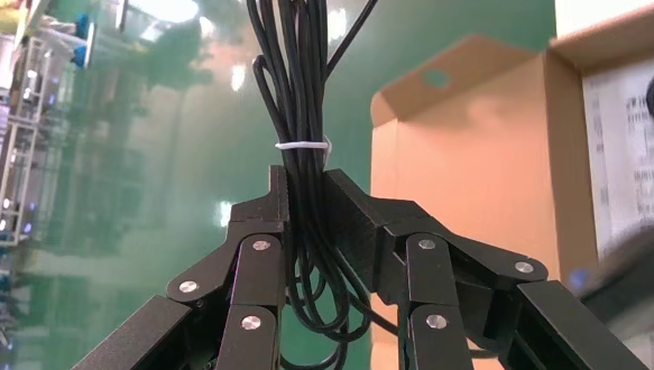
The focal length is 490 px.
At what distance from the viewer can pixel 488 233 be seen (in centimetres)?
41.1

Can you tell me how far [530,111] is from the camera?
0.40 meters

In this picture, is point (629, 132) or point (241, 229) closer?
point (241, 229)

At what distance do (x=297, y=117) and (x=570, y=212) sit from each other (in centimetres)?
30.3

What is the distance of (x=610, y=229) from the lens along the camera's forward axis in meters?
0.39

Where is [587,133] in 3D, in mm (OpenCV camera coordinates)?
(208, -42, 415)

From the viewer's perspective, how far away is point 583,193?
0.40 m

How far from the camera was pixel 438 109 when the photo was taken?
479 millimetres

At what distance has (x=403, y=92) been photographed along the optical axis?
0.49 metres

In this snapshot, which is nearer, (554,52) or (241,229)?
(241,229)

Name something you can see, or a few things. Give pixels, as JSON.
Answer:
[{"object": "thin white tie", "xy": [298, 145]}]

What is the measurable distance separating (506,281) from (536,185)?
0.30 meters

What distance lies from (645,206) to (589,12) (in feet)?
0.55

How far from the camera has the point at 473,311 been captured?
118 mm

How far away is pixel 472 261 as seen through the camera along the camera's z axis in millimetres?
118

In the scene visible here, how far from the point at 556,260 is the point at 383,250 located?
28.2 cm

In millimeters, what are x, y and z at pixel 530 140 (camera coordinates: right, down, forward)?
(157, -35, 398)

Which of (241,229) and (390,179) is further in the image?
(390,179)
